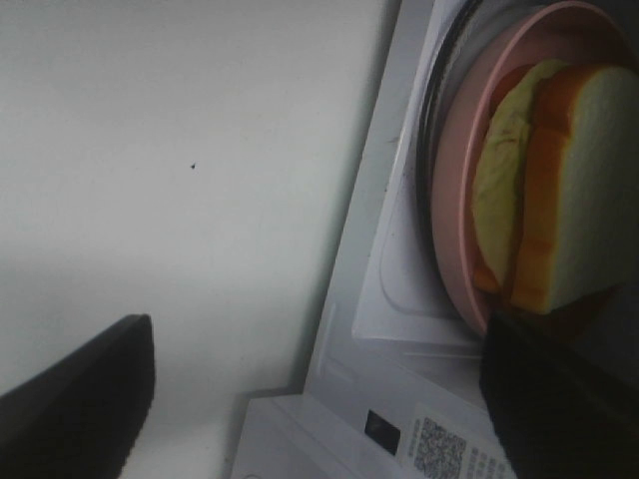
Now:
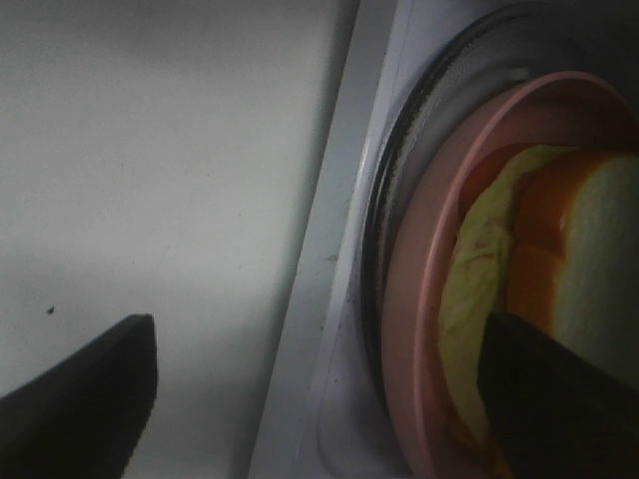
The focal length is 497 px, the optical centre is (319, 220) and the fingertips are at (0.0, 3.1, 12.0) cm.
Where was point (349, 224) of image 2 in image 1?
[408, 114]
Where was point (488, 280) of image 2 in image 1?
[511, 159]
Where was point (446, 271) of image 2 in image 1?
[480, 152]
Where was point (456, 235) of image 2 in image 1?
[489, 124]
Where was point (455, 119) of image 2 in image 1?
[488, 40]
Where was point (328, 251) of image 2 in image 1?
[390, 136]
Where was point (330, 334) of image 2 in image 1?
[392, 196]
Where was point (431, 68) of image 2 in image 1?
out of view
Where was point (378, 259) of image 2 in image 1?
[429, 142]
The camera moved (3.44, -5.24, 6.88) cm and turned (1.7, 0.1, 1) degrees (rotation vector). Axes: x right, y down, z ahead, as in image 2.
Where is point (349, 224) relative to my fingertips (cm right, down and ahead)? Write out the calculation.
In image 1: (408, 114)
Lens distortion: small
Corrected for the turn = (408, 114) rotated by (-1.7, -0.1, -1) degrees = (405, 128)
Parallax in y = 128 - 224 = -96 px
Pixels from centre = 128 - 220 = -92 px
Depth = (focal length × move down - pixels from centre × move ahead) / parallax = (497 × (-5.24) - (-92) × 6.88) / (-96) = (-2604.28 - (-632.96)) / (-96) = -1971.32 / (-96) = 20.5 cm
Right of the camera = (x - centre x) × depth / focal length = (349 - 319) × 20.5 / 497 = 1.2 cm
Down from the camera = (y - centre y) × depth / focal length = (224 - 220) × 20.5 / 497 = 0.2 cm
From the fingertips = (right, down, depth) - fingertips = (1.2, 0.2, 20.5) - (0.0, 3.1, 12.0) = (1.2, -2.9, 8.5) cm
Would closing now pinch that exact spot? no
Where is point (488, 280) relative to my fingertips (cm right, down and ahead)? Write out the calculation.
In image 1: (511, 159)
Lens distortion: small
Corrected for the turn = (511, 159) rotated by (-1.7, -0.1, -1) degrees = (508, 171)
Parallax in y = 171 - 280 = -109 px
Pixels from centre = 171 - 220 = -49 px
Depth = (focal length × move down - pixels from centre × move ahead) / parallax = (497 × (-5.24) - (-49) × 6.88) / (-109) = (-2604.28 - (-337.12)) / (-109) = -2267.16 / (-109) = 20.8 cm
Right of the camera = (x - centre x) × depth / focal length = (488 - 319) × 20.8 / 497 = 7.1 cm
Down from the camera = (y - centre y) × depth / focal length = (280 - 220) × 20.8 / 497 = 2.5 cm
From the fingertips = (right, down, depth) - fingertips = (7.1, 2.5, 20.8) - (0.0, 3.1, 12.0) = (7.1, -0.6, 8.8) cm
Would closing now pinch that exact spot? no
